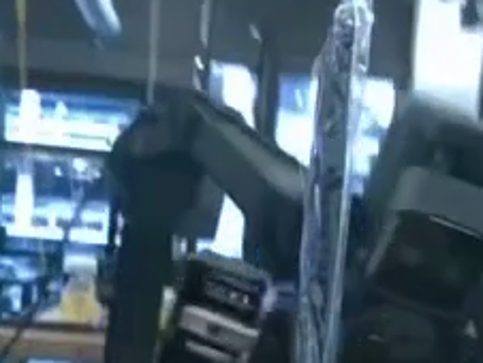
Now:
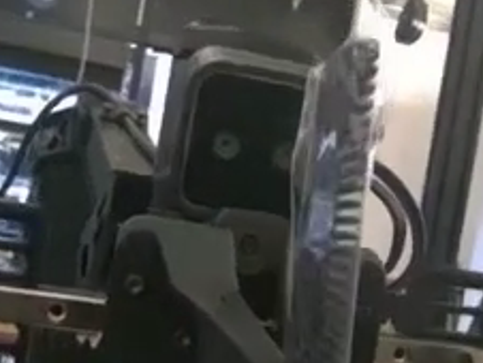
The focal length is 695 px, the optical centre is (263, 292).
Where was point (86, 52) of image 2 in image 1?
[154, 74]
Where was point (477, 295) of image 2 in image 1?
moved
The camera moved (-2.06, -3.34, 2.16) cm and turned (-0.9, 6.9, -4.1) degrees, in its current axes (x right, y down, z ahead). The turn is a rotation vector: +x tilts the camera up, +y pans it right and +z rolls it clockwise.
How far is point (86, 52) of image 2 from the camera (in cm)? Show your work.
In image 1: (154, 74)
Lens distortion: small
Corrected for the turn = (154, 74) rotated by (0.9, -6.9, 4.1) degrees = (82, 46)
Parallax in y = 46 − 52 = -6 px, too small to triangulate
Depth ≈ 402.9 cm
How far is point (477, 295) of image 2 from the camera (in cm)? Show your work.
In image 1: it moved, so can't triangulate
Depth ≈ 21.5 cm
